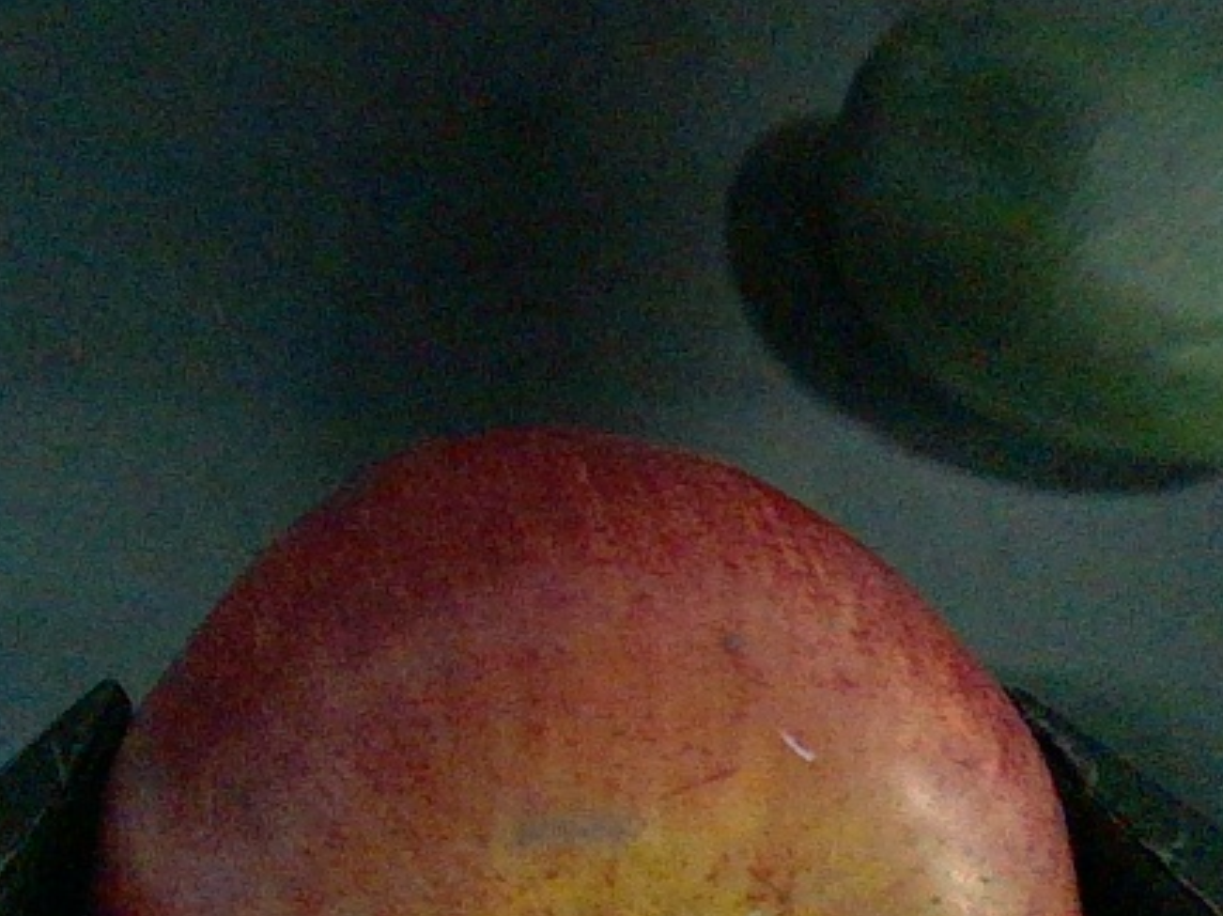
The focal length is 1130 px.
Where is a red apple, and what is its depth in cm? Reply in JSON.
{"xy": [596, 776], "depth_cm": 6.4}
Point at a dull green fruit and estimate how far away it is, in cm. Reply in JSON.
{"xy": [1103, 243], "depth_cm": 16.4}
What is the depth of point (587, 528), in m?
0.072
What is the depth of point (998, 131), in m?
0.170
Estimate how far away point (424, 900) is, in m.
0.064
